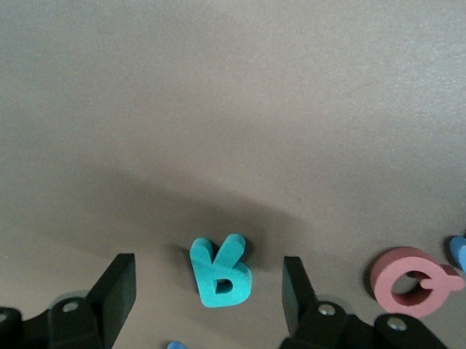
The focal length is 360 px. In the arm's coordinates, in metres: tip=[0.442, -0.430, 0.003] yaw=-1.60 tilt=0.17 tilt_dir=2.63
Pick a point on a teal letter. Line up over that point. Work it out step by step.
Teal letter: at (221, 270)
Spot straight below the gripper: (209, 278)
Error right in the image ≈ 0.006 m
Error up in the image ≈ 0.005 m
Image right, in the arm's axes = (cos(yaw), sin(yaw)) = (cos(-1.60), sin(-1.60)) = (-0.029, -1.000)
Image up, in the arm's axes = (-sin(yaw), cos(yaw)) = (1.000, -0.029)
Move = error right × image right + error up × image up = 0.006 × (-0.029, -1.000) + 0.005 × (1.000, -0.029) = (0.005, -0.006) m
New position = tip + move = (0.442, -0.430) + (0.005, -0.006) = (0.447, -0.436) m
Distance to move = √(0.005² + (-0.006)²) = 0.008 m
Lined up before moving (within 0.02 m)? 0.008 < 0.02, so yes
